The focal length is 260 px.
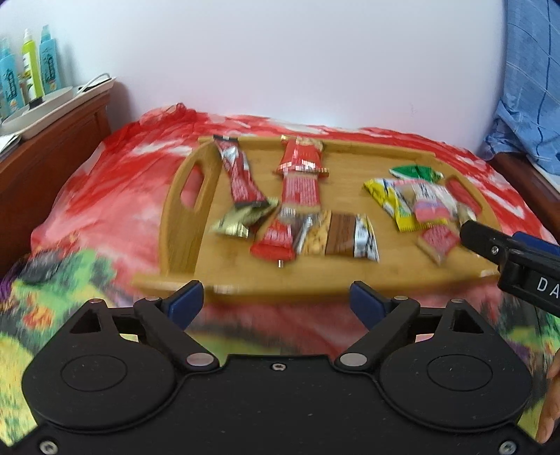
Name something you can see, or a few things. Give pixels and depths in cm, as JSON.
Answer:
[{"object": "brown bar", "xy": [341, 240], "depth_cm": 21.9}, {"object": "handled tray", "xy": [182, 224], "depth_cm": 21.9}, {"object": "red patterned bedspread", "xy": [105, 196], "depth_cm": 29.9}]

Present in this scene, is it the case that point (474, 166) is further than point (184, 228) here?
Yes

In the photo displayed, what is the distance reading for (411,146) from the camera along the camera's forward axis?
0.484 meters

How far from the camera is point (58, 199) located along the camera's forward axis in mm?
312

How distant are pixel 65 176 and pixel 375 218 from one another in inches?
19.23

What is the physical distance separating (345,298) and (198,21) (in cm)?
56.1

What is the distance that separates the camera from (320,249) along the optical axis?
0.219m

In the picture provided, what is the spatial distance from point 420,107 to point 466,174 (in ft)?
0.699

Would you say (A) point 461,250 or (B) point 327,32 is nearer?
(A) point 461,250

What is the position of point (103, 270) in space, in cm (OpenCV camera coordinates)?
(-17.1, 4.8, 21.0)

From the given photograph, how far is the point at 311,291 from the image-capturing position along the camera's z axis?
0.581 feet

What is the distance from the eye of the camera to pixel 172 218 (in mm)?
211

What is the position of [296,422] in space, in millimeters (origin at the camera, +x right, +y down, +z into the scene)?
(4, 40, 41)

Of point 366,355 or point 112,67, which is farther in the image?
point 112,67

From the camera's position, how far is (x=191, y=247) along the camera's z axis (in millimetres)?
216

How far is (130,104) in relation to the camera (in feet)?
1.701

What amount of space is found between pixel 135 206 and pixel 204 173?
0.094 meters

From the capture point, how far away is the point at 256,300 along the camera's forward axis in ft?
0.602
